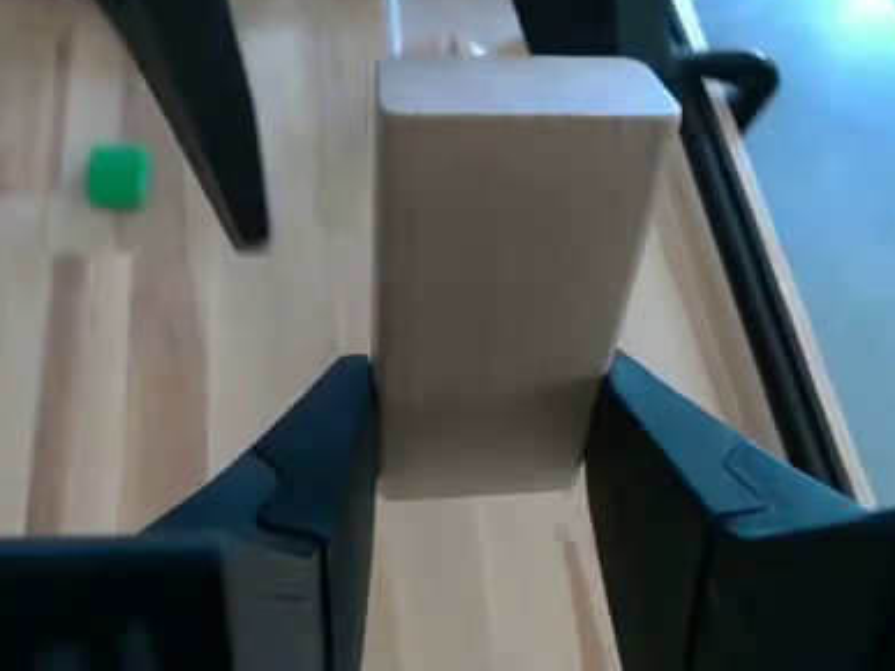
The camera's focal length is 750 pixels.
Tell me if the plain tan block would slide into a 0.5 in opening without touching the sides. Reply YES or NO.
NO
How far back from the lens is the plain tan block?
approx. 3.1 in
